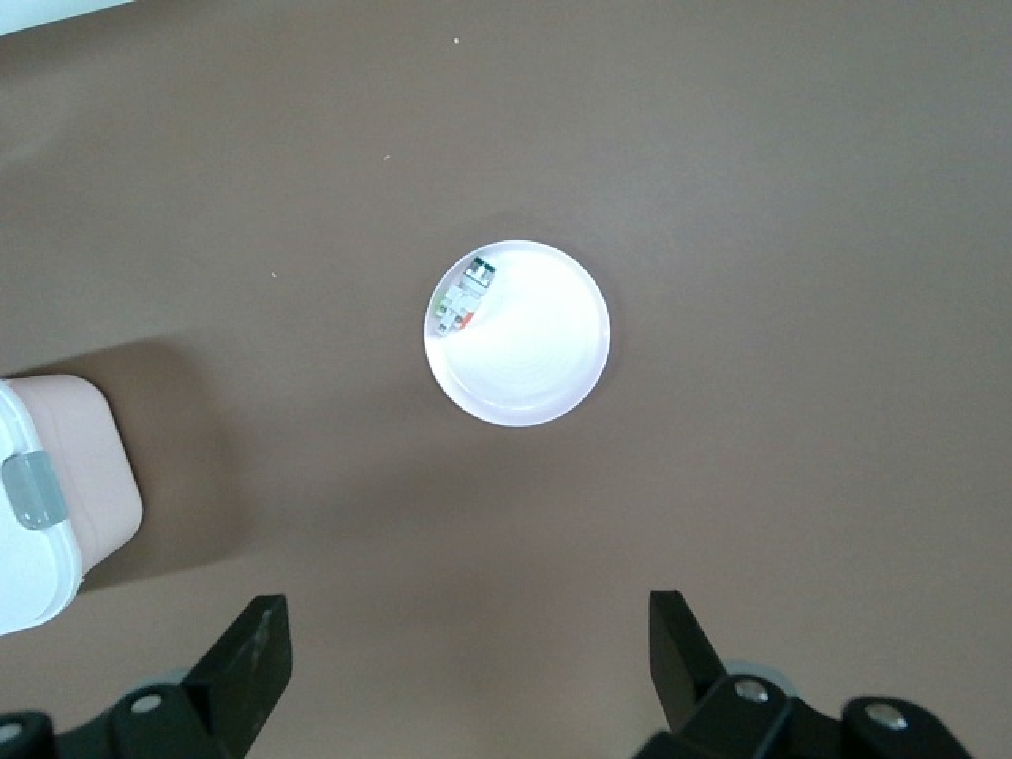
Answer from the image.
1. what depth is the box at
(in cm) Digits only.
51.8
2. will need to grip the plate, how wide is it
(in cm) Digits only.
18.5
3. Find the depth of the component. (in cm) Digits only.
58.7
